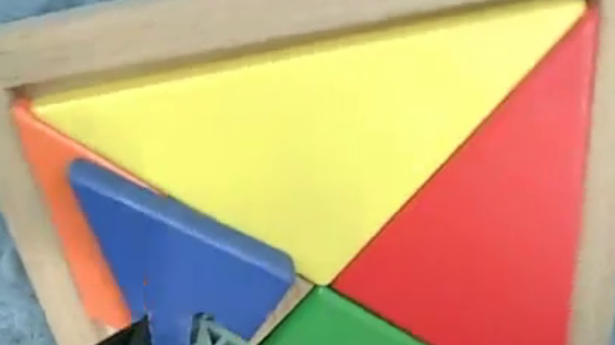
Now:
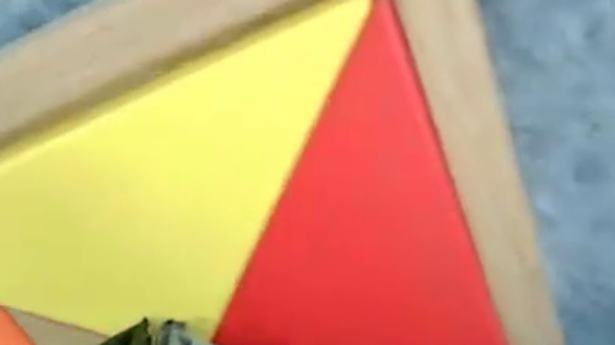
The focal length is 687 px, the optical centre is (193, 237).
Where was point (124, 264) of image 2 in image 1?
[290, 185]
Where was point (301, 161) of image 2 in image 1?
[475, 130]
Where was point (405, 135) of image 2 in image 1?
[565, 128]
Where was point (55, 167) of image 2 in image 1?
[271, 85]
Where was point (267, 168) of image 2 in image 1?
[446, 129]
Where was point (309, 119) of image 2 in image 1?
[497, 96]
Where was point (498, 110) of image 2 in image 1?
out of view
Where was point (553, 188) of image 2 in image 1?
out of view
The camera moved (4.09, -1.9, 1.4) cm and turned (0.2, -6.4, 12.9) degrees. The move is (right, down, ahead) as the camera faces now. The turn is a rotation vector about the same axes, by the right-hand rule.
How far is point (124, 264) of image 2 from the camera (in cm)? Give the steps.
In image 1: (290, 185)
Lens distortion: small
With the camera's turn undone = (290, 185) rotated by (-0.2, 6.4, -12.9) degrees = (355, 157)
Parallax in x = 355 − 124 = 231 px
Pixels from centre = 355 − 193 = 162 px
Depth = (focal length × move right − pixels from centre × move ahead) / parallax = (687 × 4.09 − 162 × 1.4) / 231 = (2809.83 − 226.8) / 231 = 2583.03 / 231 = 11.2 cm
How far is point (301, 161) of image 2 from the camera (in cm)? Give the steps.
In image 1: (475, 130)
Lens distortion: small
With the camera's turn undone = (475, 130) rotated by (-0.2, 6.4, -12.9) degrees = (535, 55)
Parallax in x = 535 − 301 = 234 px
Pixels from centre = 535 − 193 = 342 px
Depth = (focal length × move right − pixels from centre × move ahead) / parallax = (687 × 4.09 − 342 × 1.4) / 234 = (2809.83 − 478.8) / 234 = 2331.03 / 234 = 10.0 cm
